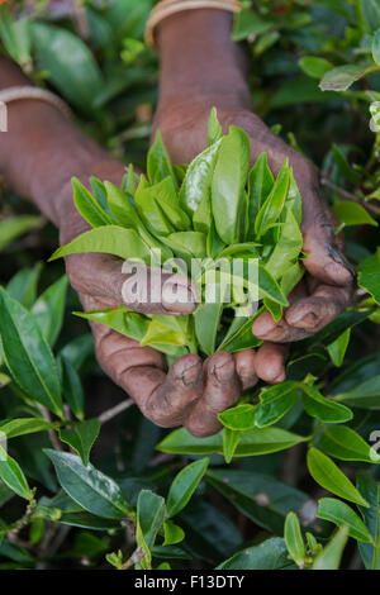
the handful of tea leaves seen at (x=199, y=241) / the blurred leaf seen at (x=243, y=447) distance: 13 cm
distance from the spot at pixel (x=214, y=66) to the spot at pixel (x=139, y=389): 28 cm
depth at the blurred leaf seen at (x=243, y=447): 55 cm
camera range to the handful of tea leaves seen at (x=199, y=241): 50 cm
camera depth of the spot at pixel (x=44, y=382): 57 cm
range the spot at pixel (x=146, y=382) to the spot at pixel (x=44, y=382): 7 cm
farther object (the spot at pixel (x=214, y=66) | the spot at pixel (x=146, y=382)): the spot at pixel (x=214, y=66)
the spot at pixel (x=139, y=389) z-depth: 54 cm
